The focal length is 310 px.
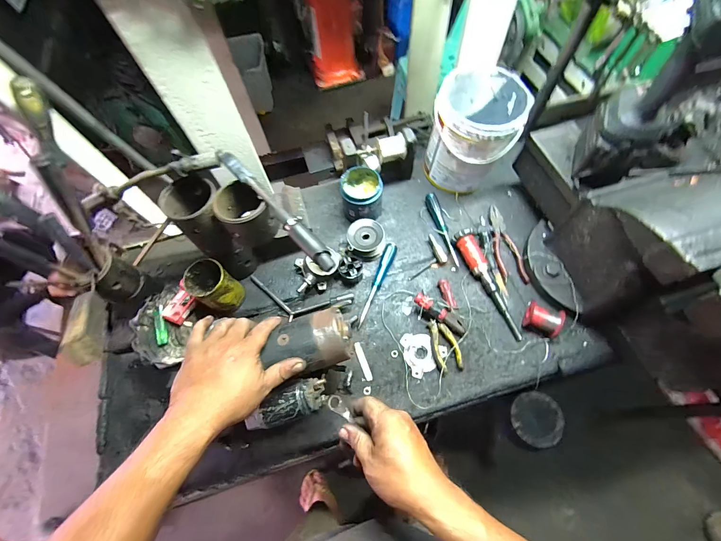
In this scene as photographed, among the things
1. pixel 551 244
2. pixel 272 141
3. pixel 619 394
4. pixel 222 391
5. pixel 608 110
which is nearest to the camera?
pixel 222 391

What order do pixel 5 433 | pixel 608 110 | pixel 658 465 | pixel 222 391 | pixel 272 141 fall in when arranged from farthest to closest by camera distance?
1. pixel 272 141
2. pixel 5 433
3. pixel 658 465
4. pixel 608 110
5. pixel 222 391

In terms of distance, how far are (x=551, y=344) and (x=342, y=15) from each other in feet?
2.767

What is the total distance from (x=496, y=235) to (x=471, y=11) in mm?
478

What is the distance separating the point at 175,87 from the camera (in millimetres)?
627

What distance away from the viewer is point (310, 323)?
430 mm

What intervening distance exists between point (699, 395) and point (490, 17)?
797 mm

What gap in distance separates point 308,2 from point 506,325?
2.617ft

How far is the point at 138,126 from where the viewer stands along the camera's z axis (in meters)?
1.827

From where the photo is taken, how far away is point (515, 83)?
62.7cm

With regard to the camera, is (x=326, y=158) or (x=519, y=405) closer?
(x=326, y=158)

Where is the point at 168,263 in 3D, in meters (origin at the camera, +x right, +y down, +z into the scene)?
(-0.448, -0.016, 0.721)

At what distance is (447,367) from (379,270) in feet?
0.780

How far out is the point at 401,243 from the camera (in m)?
0.713

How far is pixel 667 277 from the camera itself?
0.393m

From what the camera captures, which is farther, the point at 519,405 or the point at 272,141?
the point at 272,141

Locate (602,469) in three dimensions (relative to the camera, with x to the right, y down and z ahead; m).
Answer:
(0.895, 0.736, 1.143)

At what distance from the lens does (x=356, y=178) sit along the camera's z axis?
2.305ft

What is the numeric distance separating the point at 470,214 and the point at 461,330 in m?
0.291

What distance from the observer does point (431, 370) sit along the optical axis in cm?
58.9

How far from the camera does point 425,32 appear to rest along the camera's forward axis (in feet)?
3.156

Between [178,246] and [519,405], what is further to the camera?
[519,405]

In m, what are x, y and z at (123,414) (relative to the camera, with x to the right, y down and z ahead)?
(-0.448, 0.271, 0.584)
